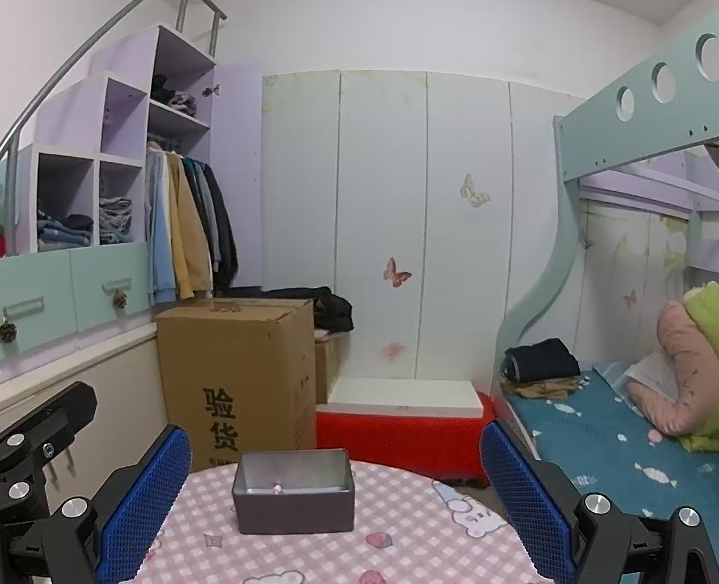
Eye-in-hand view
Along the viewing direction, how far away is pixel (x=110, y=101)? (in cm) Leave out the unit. 101.7
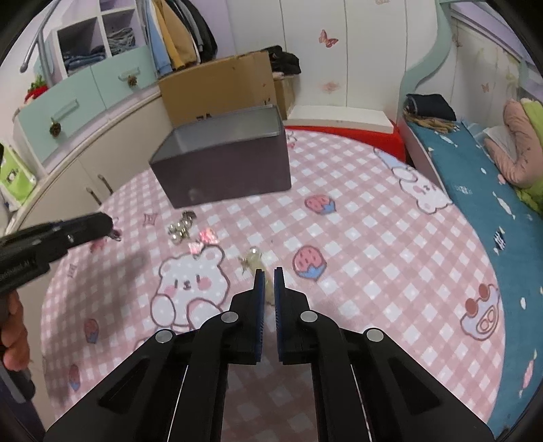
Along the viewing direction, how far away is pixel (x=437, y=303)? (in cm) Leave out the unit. 11.6
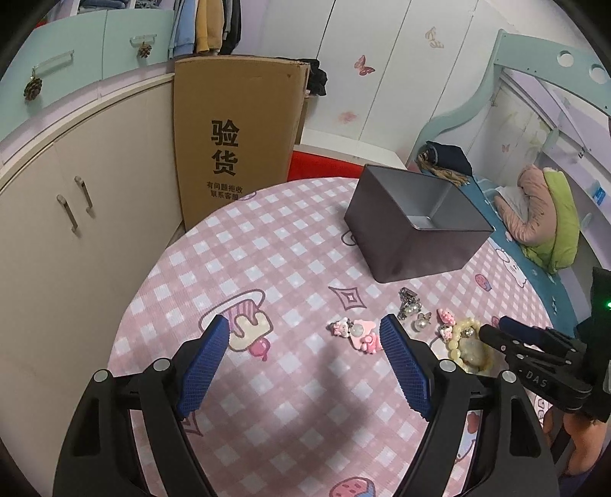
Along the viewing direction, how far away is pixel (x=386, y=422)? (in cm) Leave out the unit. 12.6
